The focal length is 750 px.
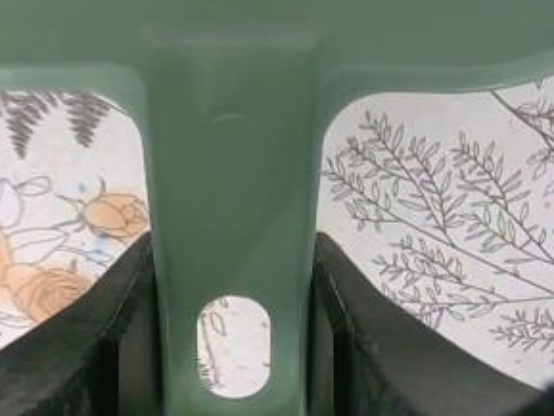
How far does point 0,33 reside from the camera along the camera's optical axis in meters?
0.106

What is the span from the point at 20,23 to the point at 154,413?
2.80 inches

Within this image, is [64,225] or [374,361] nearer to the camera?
[374,361]

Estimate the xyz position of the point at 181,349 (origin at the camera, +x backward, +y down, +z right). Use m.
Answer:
(-0.128, 0.024, -0.016)

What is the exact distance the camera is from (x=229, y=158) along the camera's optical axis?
4.42 inches

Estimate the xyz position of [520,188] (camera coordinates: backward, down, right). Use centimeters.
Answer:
(-22.3, -0.6, 7.1)

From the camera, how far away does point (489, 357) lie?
261mm

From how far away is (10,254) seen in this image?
230mm

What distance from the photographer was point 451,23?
0.369 ft

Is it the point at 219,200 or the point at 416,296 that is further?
the point at 416,296

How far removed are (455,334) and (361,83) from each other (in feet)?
0.544

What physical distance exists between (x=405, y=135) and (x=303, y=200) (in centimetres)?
10.2

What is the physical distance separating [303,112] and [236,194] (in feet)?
0.054

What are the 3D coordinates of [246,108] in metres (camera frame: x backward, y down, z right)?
(-0.109, -0.015, -0.005)

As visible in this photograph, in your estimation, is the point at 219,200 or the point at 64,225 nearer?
the point at 219,200

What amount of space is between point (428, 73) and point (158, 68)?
0.126ft

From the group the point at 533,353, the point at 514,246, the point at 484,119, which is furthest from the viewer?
the point at 533,353

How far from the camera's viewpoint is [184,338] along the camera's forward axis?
0.127 metres

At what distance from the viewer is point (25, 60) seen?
10.3 centimetres

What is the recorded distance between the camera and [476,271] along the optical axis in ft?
0.787

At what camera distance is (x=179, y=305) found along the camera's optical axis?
0.124 metres

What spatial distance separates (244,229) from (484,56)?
0.044 m

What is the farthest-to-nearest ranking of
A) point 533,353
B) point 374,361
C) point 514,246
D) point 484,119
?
point 533,353
point 514,246
point 484,119
point 374,361
